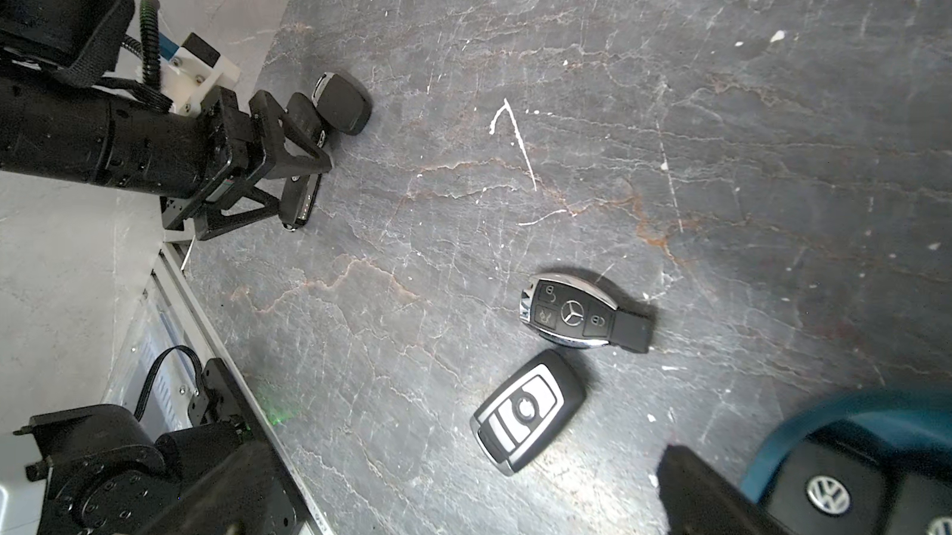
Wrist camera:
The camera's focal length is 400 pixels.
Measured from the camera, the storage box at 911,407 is 117 mm away.
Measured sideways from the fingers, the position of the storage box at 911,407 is 128 mm right.
